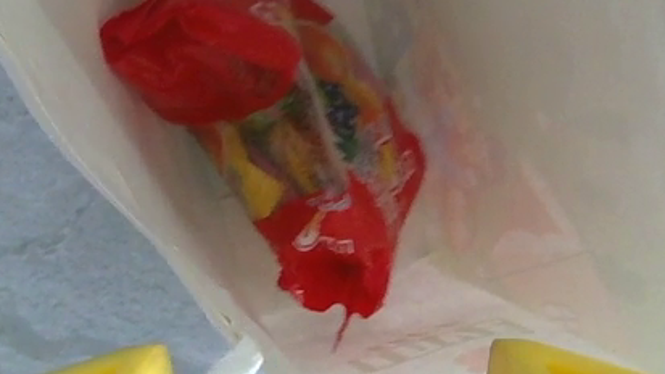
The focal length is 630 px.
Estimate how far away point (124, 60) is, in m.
0.24
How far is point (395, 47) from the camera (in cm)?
35.9
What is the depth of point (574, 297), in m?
0.24
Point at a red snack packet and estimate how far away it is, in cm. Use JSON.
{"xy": [229, 50], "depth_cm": 23.8}
